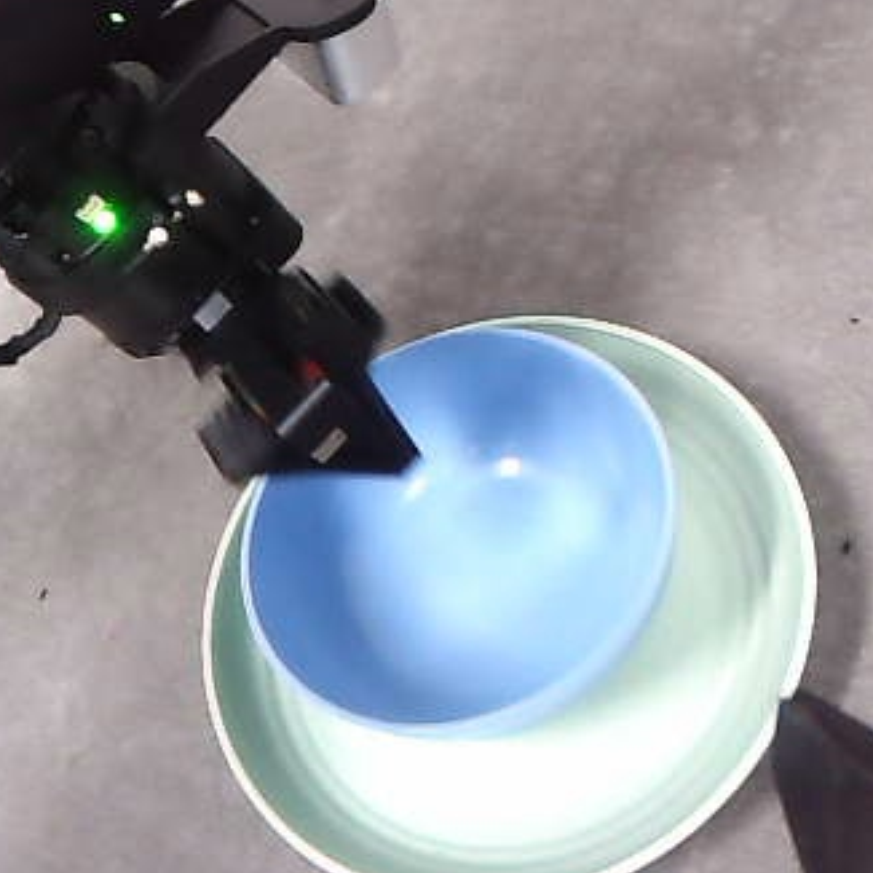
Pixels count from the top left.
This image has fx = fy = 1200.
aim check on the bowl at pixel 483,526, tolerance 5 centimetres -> no
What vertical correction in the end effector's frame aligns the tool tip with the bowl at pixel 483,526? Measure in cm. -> down 10.3 centimetres
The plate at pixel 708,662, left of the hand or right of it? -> right
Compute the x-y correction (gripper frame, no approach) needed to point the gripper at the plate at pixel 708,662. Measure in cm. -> right 11.3 centimetres; down 12.0 centimetres
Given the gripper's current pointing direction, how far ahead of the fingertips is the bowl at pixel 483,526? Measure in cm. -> 26.9 centimetres
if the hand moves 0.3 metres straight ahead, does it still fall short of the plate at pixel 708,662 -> no
